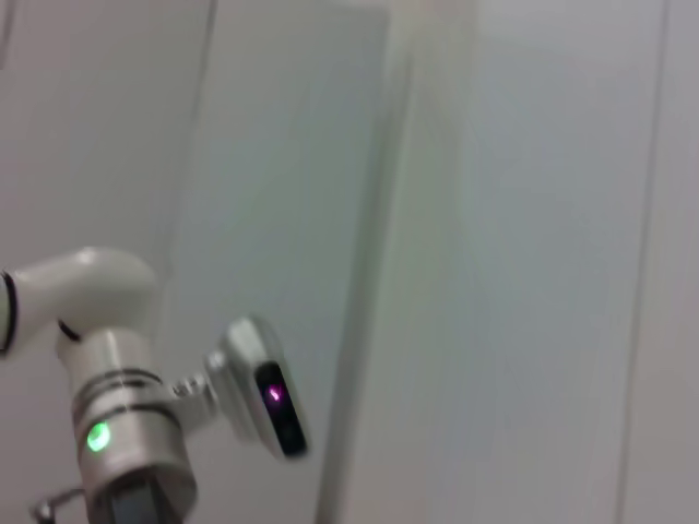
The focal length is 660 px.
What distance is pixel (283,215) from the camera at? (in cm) About 114.1cm.
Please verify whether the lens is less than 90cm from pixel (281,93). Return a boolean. False
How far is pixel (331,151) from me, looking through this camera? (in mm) About 1139mm.
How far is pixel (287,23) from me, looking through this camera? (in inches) About 44.1in.
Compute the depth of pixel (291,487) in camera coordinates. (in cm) About 111.7cm.
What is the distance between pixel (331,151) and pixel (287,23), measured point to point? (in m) About 0.223m.
